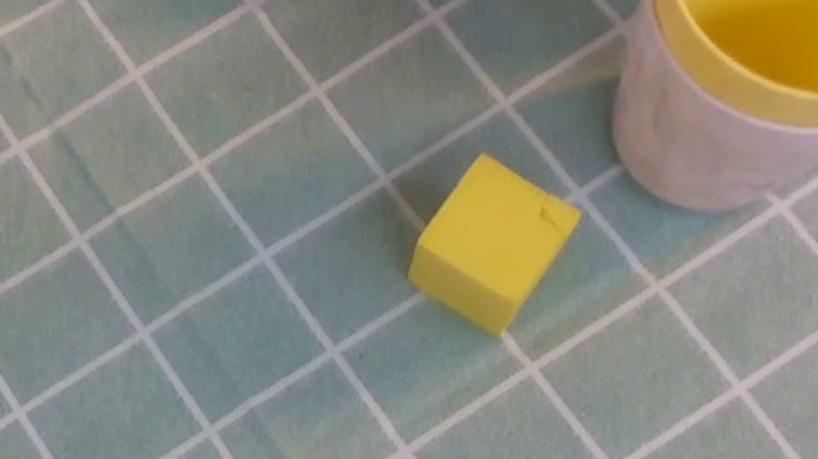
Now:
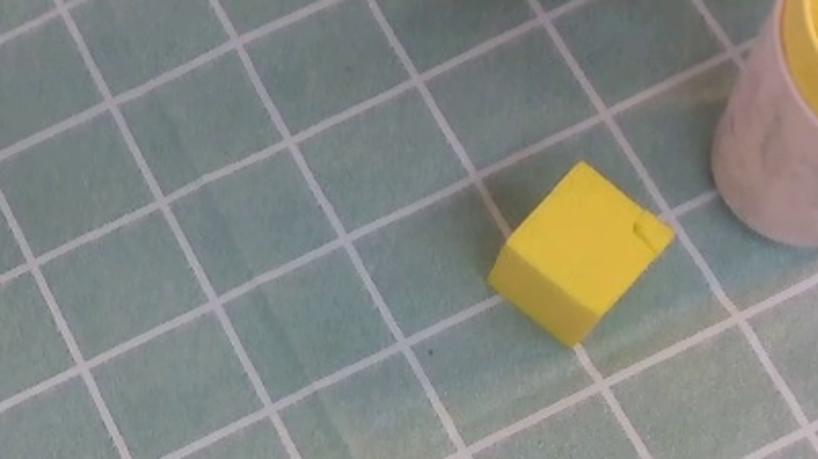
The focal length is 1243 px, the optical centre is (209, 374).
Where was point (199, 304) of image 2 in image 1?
[128, 336]
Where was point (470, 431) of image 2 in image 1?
[408, 429]
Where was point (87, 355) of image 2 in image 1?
[22, 400]
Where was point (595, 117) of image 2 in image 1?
[495, 107]
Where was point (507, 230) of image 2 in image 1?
[421, 228]
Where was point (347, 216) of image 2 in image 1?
[264, 232]
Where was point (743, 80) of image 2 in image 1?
[629, 56]
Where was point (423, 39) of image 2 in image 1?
[318, 50]
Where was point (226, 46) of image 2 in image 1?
[125, 78]
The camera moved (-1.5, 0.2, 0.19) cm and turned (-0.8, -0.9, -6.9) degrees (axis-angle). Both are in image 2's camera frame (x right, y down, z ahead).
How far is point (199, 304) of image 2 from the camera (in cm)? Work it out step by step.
Same point in image 1: (128, 336)
Lens distortion: small
Without the rotation = (128, 336) rotated by (0.8, 0.9, 6.9) degrees = (154, 310)
Disparity in x = 154 − 199 = -45 px
Pixels from centre = 154 − 209 = -55 px
Depth = (focal length × move right − pixels from centre × move ahead) ÷ disparity = (1243 × (-1.5) − (-55) × 0.19) ÷ (-45) = (-1864.5 − (-10.45)) ÷ (-45) = -1854.05 ÷ (-45) = 41.2 cm
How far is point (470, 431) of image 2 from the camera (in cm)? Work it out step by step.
Same point in image 1: (408, 429)
Lens distortion: small
Without the rotation = (408, 429) rotated by (0.8, 0.9, 6.9) degrees = (421, 437)
Disparity in x = 421 − 470 = -49 px
Pixels from centre = 421 − 209 = 212 px
Depth = (focal length × move right − pixels from centre × move ahead) ÷ disparity = (1243 × (-1.5) − 212 × 0.19) ÷ (-49) = (-1864.5 − 40.28) ÷ (-49) = -1904.78 ÷ (-49) = 38.9 cm
